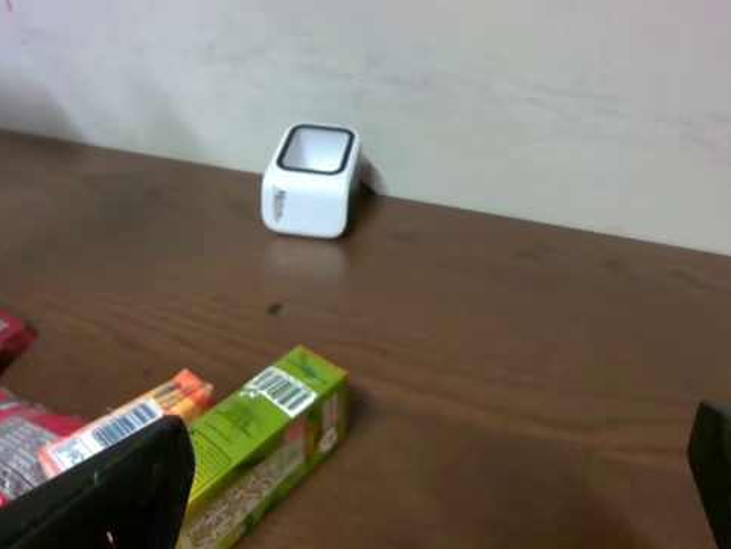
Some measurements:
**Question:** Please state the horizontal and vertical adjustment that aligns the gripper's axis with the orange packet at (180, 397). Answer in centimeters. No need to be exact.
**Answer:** 12 cm to the left / 9 cm down

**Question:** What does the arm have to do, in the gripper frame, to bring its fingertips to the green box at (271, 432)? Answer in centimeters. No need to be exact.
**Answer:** 7 cm to the left / 9 cm down / 10 cm forward

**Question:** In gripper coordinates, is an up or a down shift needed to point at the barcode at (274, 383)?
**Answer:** down

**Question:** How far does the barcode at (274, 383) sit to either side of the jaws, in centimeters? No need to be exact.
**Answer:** 8 cm to the left

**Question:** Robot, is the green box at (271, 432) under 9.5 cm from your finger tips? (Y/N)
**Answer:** N

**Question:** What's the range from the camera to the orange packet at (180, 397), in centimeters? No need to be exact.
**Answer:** 24 cm

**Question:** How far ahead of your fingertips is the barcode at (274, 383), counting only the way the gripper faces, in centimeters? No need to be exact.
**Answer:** 13 cm

